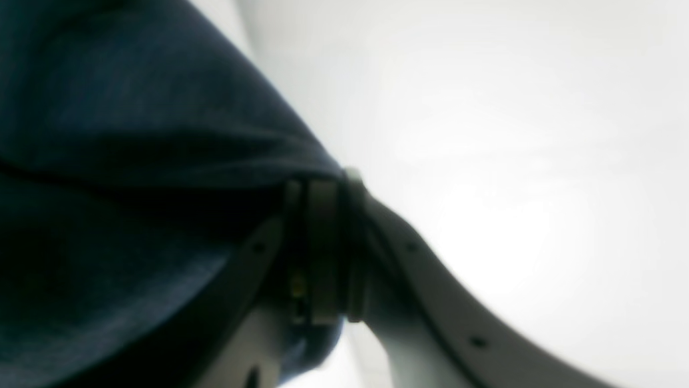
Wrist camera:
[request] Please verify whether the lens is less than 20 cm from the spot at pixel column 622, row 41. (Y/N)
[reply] N
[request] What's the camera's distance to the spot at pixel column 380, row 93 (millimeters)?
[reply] It's 533 mm away.
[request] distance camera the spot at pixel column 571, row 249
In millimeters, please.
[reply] About 531 mm.
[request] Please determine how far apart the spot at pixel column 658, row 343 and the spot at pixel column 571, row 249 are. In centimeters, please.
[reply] 20.3 cm or so.
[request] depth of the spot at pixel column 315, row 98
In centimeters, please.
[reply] I'd say 56.0 cm.
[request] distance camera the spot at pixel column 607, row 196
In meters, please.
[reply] The depth is 0.495 m.
